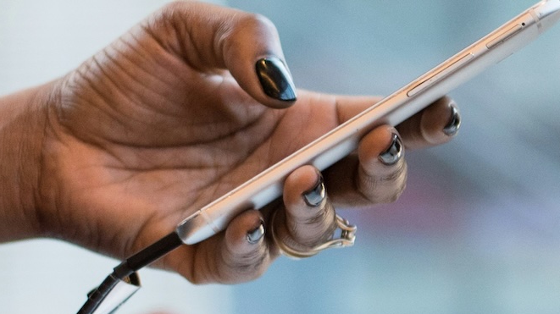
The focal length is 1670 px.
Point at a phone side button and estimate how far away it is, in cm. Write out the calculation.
Location: (440, 74)
Endpoints: (407, 96), (473, 54)
Apparent size = sqrt((473 - 407)**2 + (96 - 54)**2) = 78 px
True size ~ 2.5 cm
Distance = focal length * true size / apparent size = 1670 * 2.5 / 78 = 53.5 cm
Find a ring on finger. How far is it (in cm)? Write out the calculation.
Location: (314, 250)
Endpoints: (272, 239), (355, 238)
Apparent size = sqrt((355 - 272)**2 + (239 - 238)**2) = 83 px
True size ~ 3.1 cm
Distance = focal length * true size / apparent size = 1670 * 3.1 / 83 = 62.4 cm
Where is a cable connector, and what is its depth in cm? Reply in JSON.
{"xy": [118, 286], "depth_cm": 58.5}
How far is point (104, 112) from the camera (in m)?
0.65
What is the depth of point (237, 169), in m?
0.67
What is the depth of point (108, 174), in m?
0.65
